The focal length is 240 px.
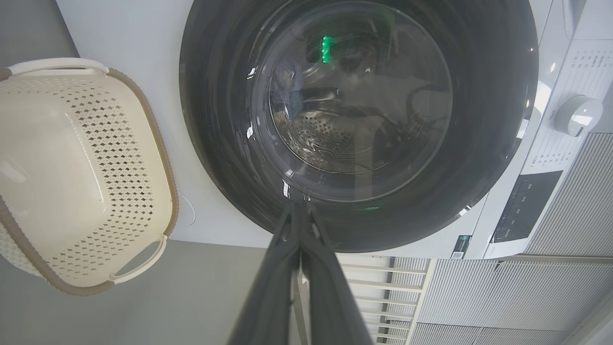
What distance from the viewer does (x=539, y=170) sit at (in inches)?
13.22

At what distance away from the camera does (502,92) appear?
0.28 meters

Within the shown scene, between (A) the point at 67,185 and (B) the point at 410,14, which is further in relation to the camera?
(A) the point at 67,185

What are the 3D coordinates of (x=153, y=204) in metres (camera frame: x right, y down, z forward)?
(-0.291, 0.071, 0.439)

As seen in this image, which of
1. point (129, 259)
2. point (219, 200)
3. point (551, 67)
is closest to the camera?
point (551, 67)

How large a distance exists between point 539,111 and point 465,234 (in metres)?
0.22

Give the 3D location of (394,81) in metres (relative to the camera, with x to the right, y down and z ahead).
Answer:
(0.126, -0.122, 0.335)

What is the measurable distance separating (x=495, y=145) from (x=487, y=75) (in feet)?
0.30

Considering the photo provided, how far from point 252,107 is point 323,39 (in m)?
0.14

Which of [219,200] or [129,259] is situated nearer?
[129,259]

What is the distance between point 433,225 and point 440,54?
0.25m

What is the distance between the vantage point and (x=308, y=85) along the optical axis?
14.16 inches

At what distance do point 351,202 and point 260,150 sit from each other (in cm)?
17.5

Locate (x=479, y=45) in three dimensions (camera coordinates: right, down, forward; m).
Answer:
(0.207, -0.146, 0.273)

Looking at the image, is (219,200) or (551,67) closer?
(551,67)

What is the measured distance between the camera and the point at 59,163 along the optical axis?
14.70 inches

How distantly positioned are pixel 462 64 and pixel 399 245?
285 mm

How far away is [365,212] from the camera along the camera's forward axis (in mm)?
390

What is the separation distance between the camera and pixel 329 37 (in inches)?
12.74

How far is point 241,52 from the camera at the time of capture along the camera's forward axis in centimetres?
31.0

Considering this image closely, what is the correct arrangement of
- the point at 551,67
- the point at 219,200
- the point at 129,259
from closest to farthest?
the point at 551,67 < the point at 129,259 < the point at 219,200

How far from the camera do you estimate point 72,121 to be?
0.39 meters

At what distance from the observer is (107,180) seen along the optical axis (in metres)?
0.43
